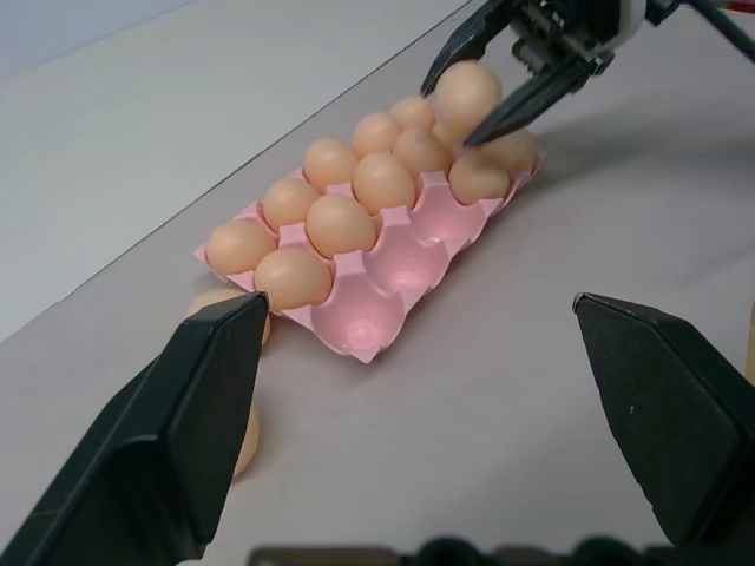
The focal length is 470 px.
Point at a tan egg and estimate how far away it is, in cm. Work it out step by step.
Position in the image: (332, 159)
Edge pixels: (304, 174), (355, 151)
Size in the image = √((355 - 304)² + (174 - 151)²) = 56 px
Actual size ≈ 3.8 cm
Depth = focal length × actual size / size in the image = 470 × 3.8 / 56 = 31.9 cm
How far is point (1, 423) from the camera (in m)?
0.242
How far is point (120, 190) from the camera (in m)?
0.372
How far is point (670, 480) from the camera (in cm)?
7.3
